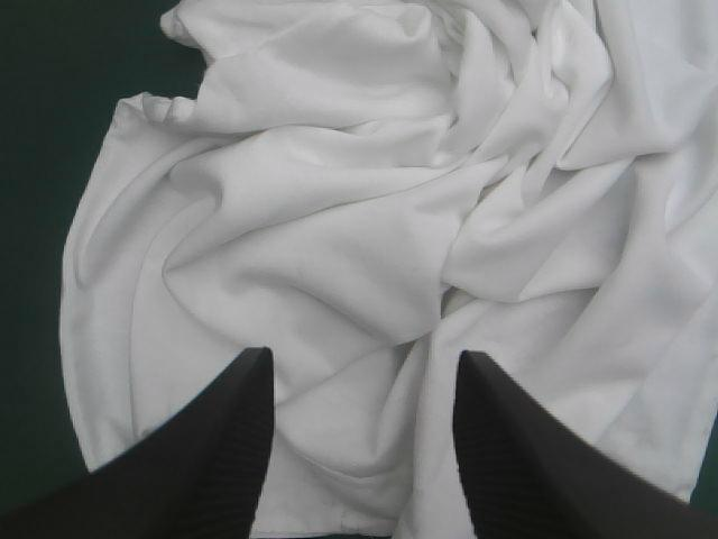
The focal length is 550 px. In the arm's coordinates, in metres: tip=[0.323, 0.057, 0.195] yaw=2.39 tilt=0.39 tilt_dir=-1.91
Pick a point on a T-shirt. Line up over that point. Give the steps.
T-shirt: pixel (370, 215)
Where the gripper would land: (402, 318)
Gap right in the picture ≈ -0.015 m
Gap up in the picture ≈ 0.044 m
Picture right, in the arm's axes = (cos(yaw), sin(yaw)) = (cos(2.39), sin(2.39)) = (-0.731, 0.683)
Picture up, in the arm's axes = (-sin(yaw), cos(yaw)) = (-0.683, -0.731)
Move = gap right × picture right + gap up × picture up = -0.015 × (-0.731, 0.683) + 0.044 × (-0.683, -0.731) = (-0.019, -0.042) m
Target = tip + move = (0.323, 0.057) + (-0.019, -0.042) = (0.304, 0.015) m
Distance to move = √((-0.019)² + (-0.042)²) = 0.046 m
Lined up already (within 0.02 m)? 0.046 ≥ 0.02, so no
